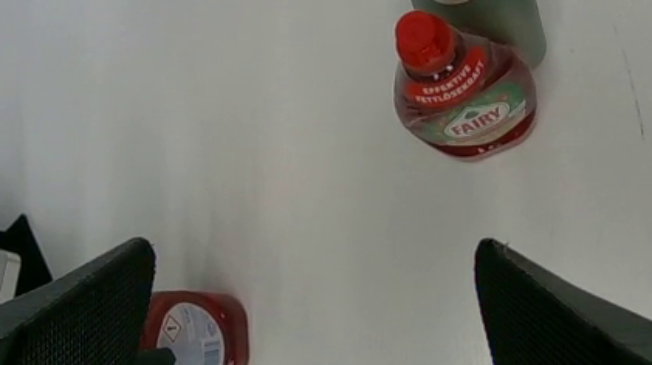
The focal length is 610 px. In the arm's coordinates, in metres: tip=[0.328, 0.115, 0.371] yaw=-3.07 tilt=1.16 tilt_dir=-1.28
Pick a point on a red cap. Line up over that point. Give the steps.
Red cap: at (425, 39)
Going straight down, the gripper lands at: (523, 287)
Error right in the picture ≈ -0.011 m
Error up in the picture ≈ 0.117 m
Picture right, in the arm's axes = (cos(yaw), sin(yaw)) = (cos(-3.07), sin(-3.07)) = (-0.997, -0.072)
Picture up, in the arm's axes = (-sin(yaw), cos(yaw)) = (0.072, -0.997)
Move = error right × picture right + error up × picture up = -0.011 × (-0.997, -0.072) + 0.117 × (0.072, -0.997) = (0.019, -0.116) m
New position = tip + move = (0.328, 0.115) + (0.019, -0.116) = (0.347, -0.001) m
Length of the move = √(0.019² + (-0.116)²) = 0.118 m
Lined up before the move (within 0.02 m)? 0.118 ≥ 0.02, so no
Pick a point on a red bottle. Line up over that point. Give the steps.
Red bottle: at (200, 325)
Going straight down, the gripper lands at: (523, 287)
Error right in the picture ≈ -0.237 m
Error up in the picture ≈ -0.029 m
Picture right, in the arm's axes = (cos(yaw), sin(yaw)) = (cos(-3.07), sin(-3.07)) = (-0.997, -0.072)
Picture up, in the arm's axes = (-sin(yaw), cos(yaw)) = (0.072, -0.997)
Move = error right × picture right + error up × picture up = -0.237 × (-0.997, -0.072) + (-0.029) × (0.072, -0.997) = (0.234, 0.046) m
New position = tip + move = (0.328, 0.115) + (0.234, 0.046) = (0.562, 0.161) m
Length of the move = √(0.234² + 0.046²) = 0.238 m
Lined up before the move (within 0.02 m)? 0.238 ≥ 0.02, so no
